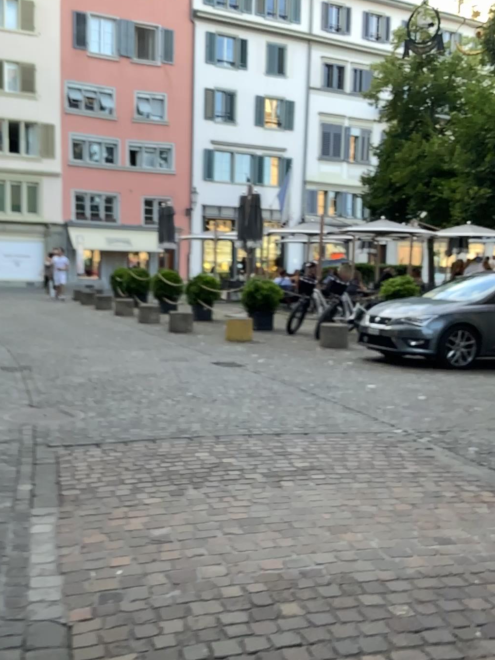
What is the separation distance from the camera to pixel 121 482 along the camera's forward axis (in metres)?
4.61

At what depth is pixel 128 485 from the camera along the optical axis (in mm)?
4531

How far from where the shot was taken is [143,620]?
9.18ft

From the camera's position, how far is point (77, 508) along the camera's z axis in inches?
162

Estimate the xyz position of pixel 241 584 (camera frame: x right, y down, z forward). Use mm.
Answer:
(-22, 1018, 3102)

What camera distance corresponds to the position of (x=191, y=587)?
307 centimetres

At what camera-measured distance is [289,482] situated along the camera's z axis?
15.1ft

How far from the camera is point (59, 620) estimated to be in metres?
2.81

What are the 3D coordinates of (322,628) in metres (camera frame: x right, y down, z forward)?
(0.26, 1.05, 2.73)

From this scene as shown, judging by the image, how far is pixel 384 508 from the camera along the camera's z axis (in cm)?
412

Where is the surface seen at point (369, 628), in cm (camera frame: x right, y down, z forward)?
(43, 105, 274)

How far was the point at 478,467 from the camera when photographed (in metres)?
4.98
